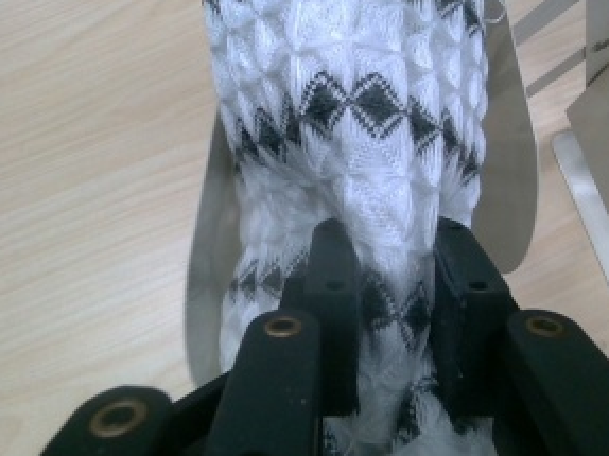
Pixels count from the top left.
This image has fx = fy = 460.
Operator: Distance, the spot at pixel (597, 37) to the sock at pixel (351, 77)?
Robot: ~18.3 centimeters
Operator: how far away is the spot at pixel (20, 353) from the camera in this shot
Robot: ~29.4 centimeters
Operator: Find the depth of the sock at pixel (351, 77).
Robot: ~8.6 centimeters
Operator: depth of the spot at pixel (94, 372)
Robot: ~28.7 centimeters
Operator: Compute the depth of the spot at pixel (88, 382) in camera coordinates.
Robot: ~28.6 centimeters
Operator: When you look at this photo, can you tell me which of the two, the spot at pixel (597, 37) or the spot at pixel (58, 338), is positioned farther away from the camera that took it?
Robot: the spot at pixel (58, 338)
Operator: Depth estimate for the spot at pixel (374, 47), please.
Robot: ~8.7 centimeters
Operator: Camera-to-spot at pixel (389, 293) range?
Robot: ~8.6 centimeters
